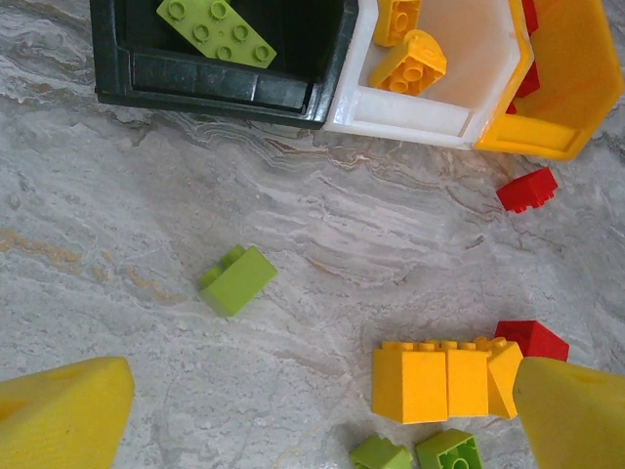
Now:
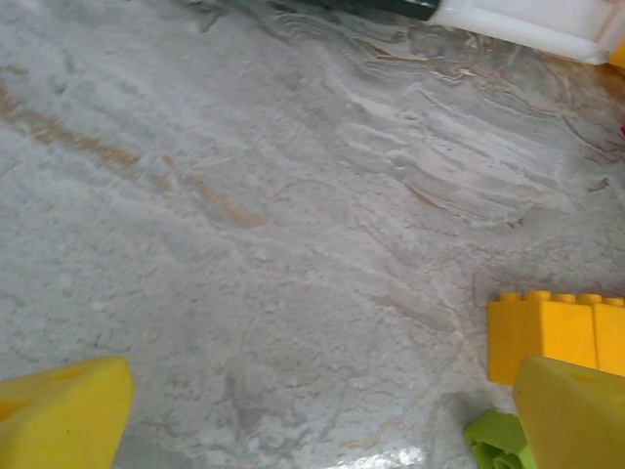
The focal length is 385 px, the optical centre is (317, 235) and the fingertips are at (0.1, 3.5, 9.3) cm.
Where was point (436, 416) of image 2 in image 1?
[326, 443]
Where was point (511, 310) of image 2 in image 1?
[386, 357]
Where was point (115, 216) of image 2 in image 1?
[62, 304]
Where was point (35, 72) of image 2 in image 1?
out of view
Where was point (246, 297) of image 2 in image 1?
[169, 360]
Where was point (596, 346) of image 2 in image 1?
[447, 385]
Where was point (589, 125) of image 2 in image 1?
[468, 192]
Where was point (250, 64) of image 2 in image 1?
[174, 170]
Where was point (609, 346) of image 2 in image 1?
[459, 384]
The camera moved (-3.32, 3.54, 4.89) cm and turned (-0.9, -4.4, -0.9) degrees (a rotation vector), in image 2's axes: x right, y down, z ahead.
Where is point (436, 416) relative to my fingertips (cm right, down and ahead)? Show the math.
Same point in image 1: (326, 443)
Lens distortion: small
Without the rotation = (326, 443) rotated by (0.9, 4.4, 0.9) degrees = (352, 436)
Disparity in x = 352 − 436 = -84 px
Pixels from centre = 352 − 317 = 35 px
Depth = (focal length × move right − pixels from centre × move ahead) / disparity = (385 × (-3.32) − 35 × 4.89) / (-84) = (-1278.2 − 171.15) / (-84) = -1449.35 / (-84) = 17.3 cm
Right of the camera = (x − centre x) × depth / focal length = (436 − 317) × 17.3 / 385 = 5.3 cm
Down from the camera = (y − centre y) × depth / focal length = (416 − 235) × 17.3 / 385 = 8.1 cm
From the fingertips = (right, down, depth) − fingertips = (5.3, 8.1, 17.3) − (0.1, 3.5, 9.3) = (5.2, 4.6, 8.0) cm
Between the fingers? no
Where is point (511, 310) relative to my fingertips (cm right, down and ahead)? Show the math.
Same point in image 1: (386, 357)
Lens distortion: small
Without the rotation = (386, 357) rotated by (0.9, 4.4, 0.9) degrees = (415, 354)
Disparity in x = 415 − 511 = -96 px
Pixels from centre = 415 − 317 = 98 px
Depth = (focal length × move right − pixels from centre × move ahead) / disparity = (385 × (-3.32) − 98 × 4.89) / (-96) = (-1278.2 − 479.22) / (-96) = -1757.42 / (-96) = 18.3 cm
Right of the camera = (x − centre x) × depth / focal length = (511 − 317) × 18.3 / 385 = 9.2 cm
Down from the camera = (y − centre y) × depth / focal length = (310 − 235) × 18.3 / 385 = 3.6 cm
From the fingertips = (right, down, depth) − fingertips = (9.2, 3.6, 18.3) − (0.1, 3.5, 9.3) = (9.1, 0.1, 9.0) cm
Between the fingers? no
